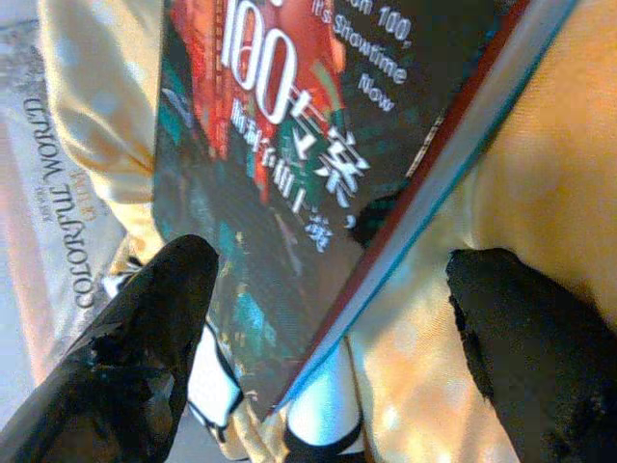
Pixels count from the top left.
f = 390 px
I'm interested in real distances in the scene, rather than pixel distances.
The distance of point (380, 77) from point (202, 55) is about 0.09 m.
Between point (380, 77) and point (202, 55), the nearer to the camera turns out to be point (380, 77).
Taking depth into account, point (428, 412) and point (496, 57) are 0.11 m apart.
